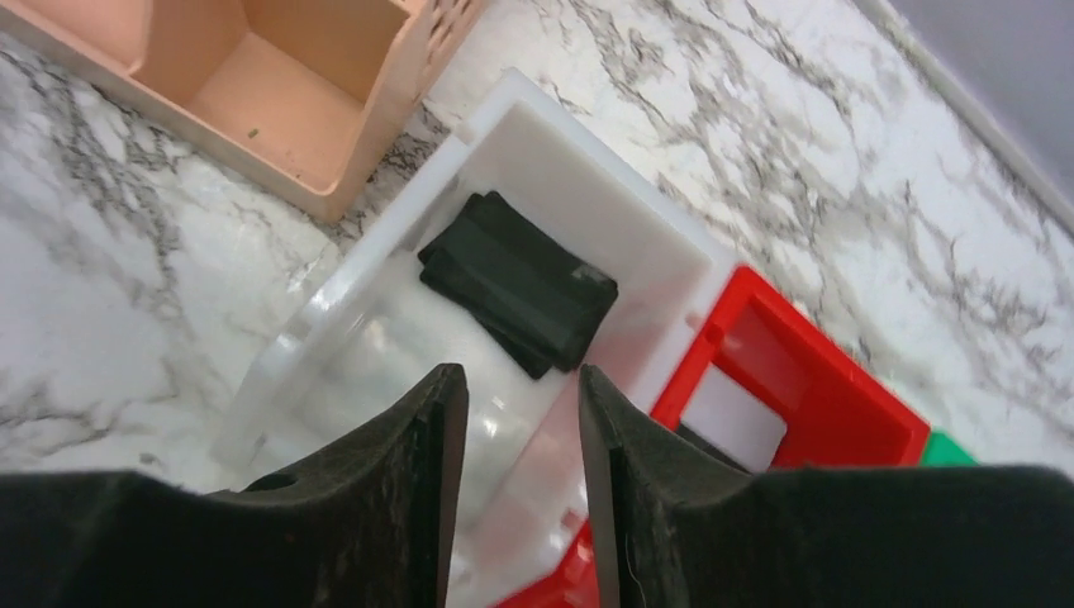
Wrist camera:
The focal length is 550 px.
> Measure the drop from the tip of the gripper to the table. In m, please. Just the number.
0.120
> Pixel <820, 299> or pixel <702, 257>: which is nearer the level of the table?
pixel <820, 299>
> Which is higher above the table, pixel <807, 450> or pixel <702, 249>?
pixel <702, 249>
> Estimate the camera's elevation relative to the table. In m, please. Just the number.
0.266
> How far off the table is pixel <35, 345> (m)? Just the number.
0.000
